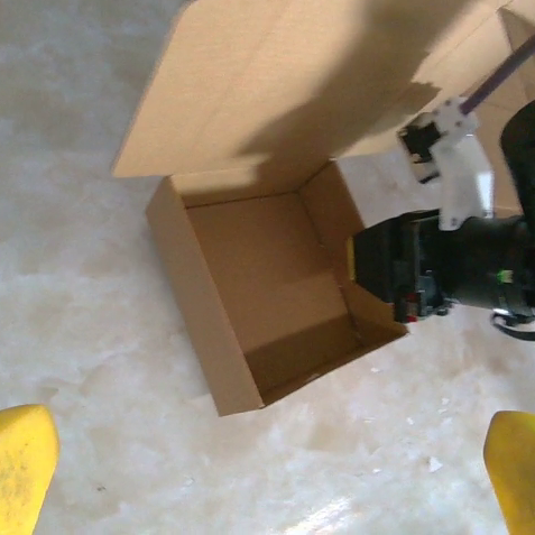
To face the box seen at (270, 86) head-on, the hand should translate 0 mm left and 58 mm up.
